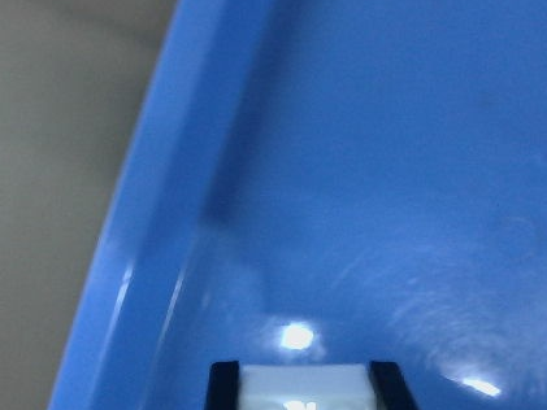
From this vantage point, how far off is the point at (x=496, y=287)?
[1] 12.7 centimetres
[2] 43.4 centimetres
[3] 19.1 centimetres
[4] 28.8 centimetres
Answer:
3
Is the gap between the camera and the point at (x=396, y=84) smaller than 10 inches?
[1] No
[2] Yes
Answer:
2
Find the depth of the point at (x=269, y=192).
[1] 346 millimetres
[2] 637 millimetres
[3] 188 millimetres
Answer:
3
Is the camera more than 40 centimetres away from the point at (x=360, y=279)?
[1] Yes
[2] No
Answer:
2
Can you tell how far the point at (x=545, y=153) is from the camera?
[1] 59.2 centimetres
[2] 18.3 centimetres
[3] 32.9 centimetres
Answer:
2
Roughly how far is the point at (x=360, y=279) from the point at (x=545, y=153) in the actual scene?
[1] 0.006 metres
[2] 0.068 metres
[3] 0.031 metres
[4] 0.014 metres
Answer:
2
